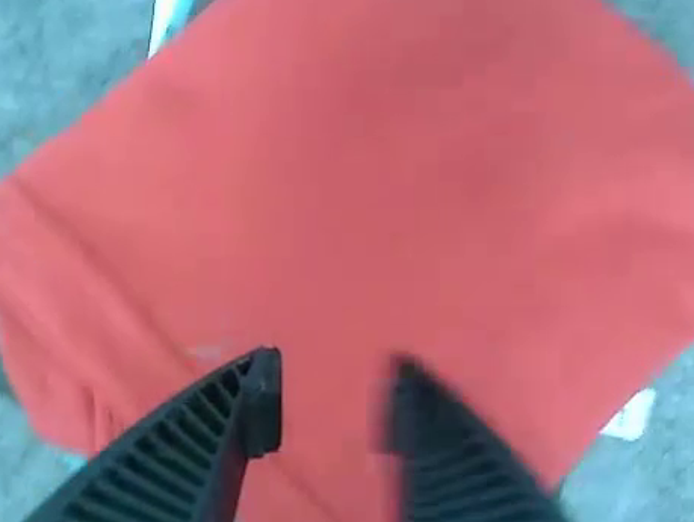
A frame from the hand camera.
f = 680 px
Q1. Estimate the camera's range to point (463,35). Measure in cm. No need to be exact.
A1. ~21 cm

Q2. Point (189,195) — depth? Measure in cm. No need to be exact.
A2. ~20 cm

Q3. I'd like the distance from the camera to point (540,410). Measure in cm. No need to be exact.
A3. ~20 cm

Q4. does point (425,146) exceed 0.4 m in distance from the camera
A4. no

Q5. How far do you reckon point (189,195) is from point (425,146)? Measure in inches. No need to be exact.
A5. ~3 in

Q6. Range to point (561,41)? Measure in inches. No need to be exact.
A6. ~9 in

